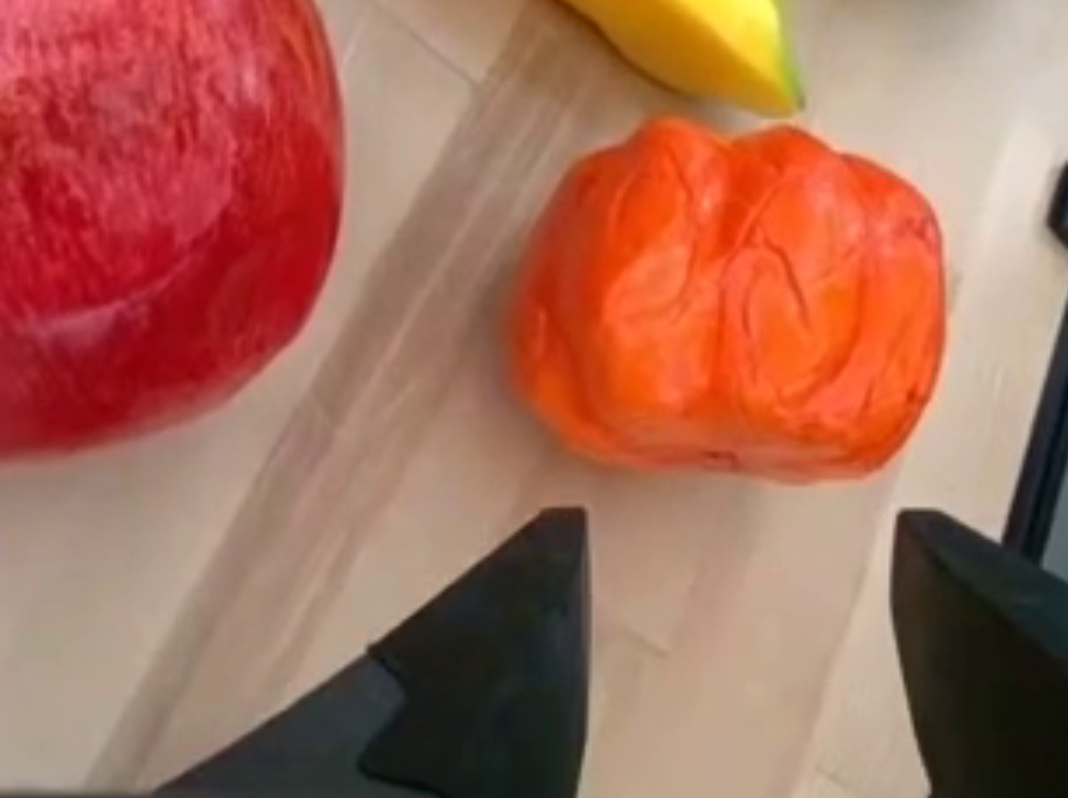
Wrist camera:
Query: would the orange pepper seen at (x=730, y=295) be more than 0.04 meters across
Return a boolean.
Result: true
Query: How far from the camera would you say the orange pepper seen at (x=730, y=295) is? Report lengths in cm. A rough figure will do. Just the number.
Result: 17
